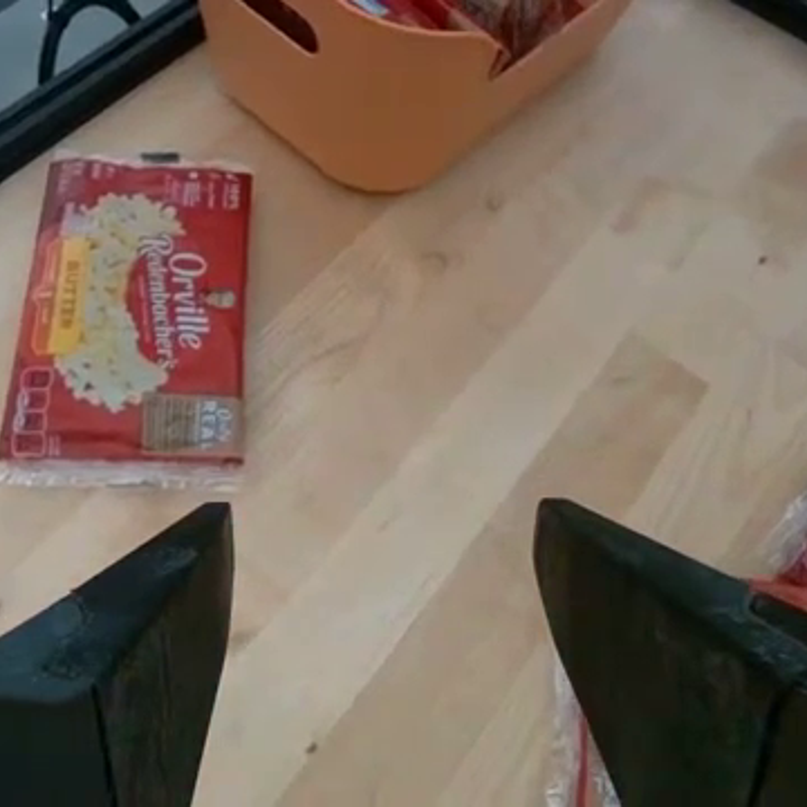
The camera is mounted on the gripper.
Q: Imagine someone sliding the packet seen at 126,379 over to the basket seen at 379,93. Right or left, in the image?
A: right
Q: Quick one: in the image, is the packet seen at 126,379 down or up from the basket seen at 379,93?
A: down
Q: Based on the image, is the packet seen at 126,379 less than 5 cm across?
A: No
